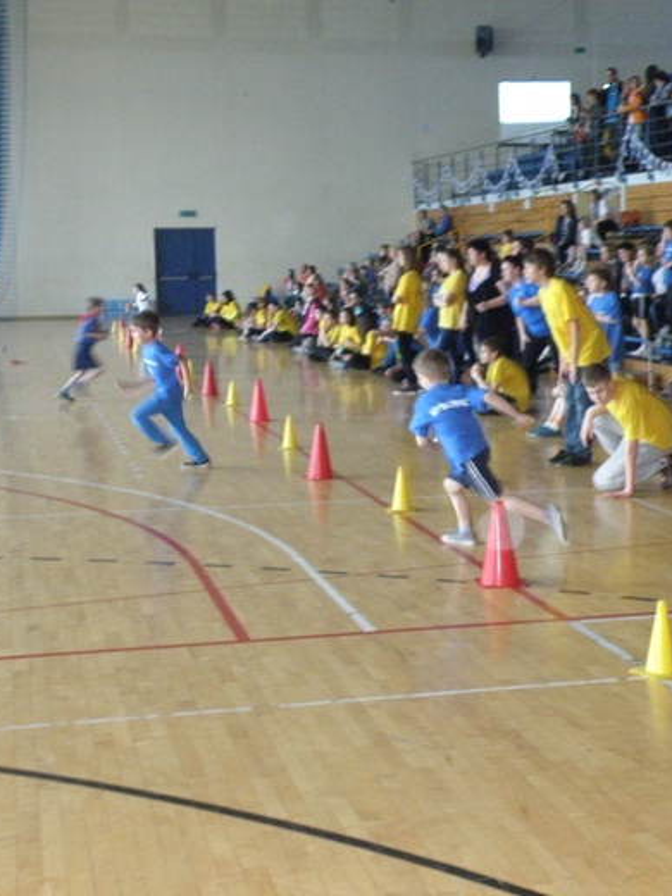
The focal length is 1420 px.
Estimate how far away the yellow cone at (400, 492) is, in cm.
1018.0
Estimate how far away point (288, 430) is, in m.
13.383
